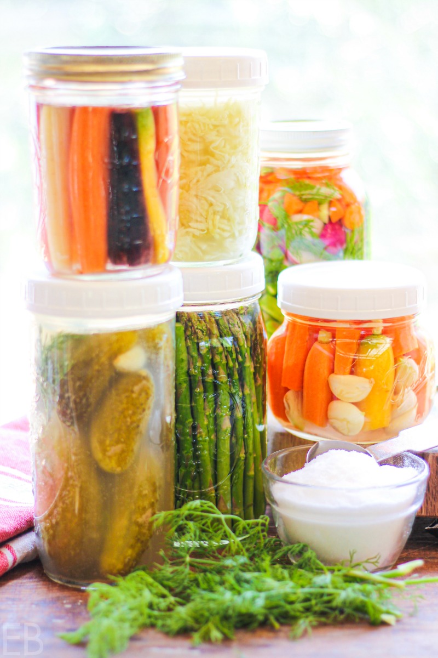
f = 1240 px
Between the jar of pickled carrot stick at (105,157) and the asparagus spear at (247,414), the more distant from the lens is the asparagus spear.
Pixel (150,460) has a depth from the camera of 73.8 cm.
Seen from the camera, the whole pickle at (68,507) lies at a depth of 73.1 cm.
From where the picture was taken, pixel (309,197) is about 88.0 cm away.
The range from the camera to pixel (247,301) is 80.0 cm.
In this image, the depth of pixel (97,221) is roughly 69.6 cm.
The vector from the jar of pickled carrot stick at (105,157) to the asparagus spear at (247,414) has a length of 20.2 cm.
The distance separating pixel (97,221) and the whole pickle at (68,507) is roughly 17.0 cm.
